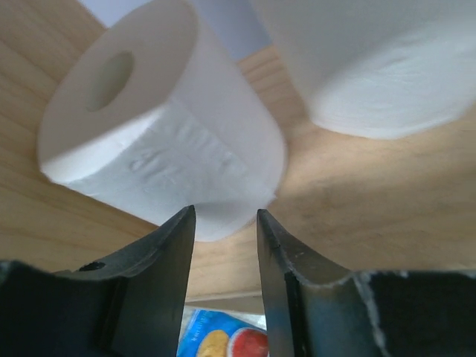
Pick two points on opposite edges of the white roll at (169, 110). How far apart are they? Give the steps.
Physical span ≈ 13.9 cm
Endpoints: (72, 70), (286, 159)
Span in pixels = √((286 - 72)² + (159 - 70)²) = 232 px
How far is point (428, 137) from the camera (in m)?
0.155
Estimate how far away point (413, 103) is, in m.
0.142
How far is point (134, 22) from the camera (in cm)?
15.3
